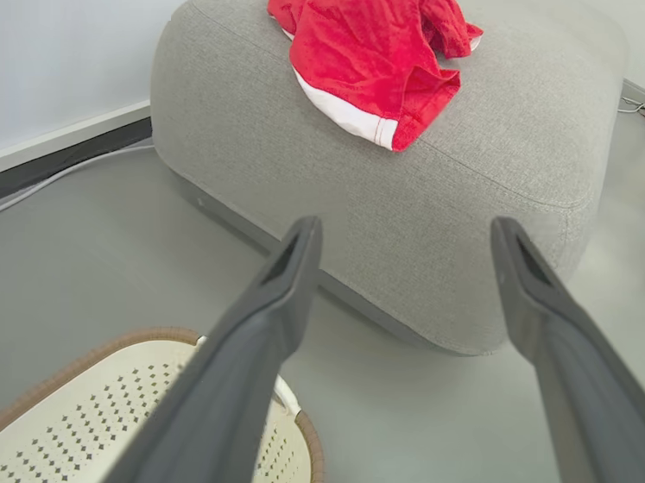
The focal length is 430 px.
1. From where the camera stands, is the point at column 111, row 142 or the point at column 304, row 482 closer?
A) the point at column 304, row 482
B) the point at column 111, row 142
A)
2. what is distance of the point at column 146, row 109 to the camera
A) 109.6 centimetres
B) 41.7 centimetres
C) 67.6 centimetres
C)
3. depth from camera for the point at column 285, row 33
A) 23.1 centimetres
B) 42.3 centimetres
B)
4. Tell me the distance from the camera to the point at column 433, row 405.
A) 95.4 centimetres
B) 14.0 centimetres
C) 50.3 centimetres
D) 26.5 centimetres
C)
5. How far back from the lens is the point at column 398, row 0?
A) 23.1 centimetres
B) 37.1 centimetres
B)
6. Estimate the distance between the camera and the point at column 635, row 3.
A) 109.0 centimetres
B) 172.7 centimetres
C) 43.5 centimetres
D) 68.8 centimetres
A)
